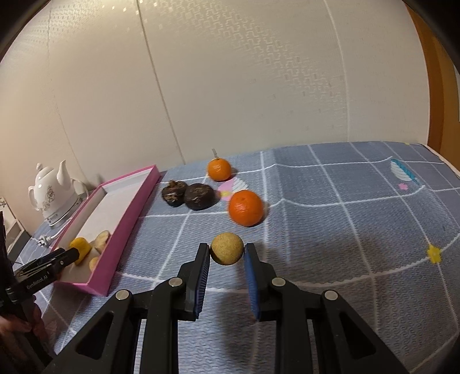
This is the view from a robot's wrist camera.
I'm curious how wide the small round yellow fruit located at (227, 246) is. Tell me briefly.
My estimate is 2.2 cm.
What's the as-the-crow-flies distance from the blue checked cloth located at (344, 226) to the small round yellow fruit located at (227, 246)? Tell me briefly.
About 13.3 cm apart.
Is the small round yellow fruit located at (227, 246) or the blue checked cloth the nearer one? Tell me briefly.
It's the small round yellow fruit.
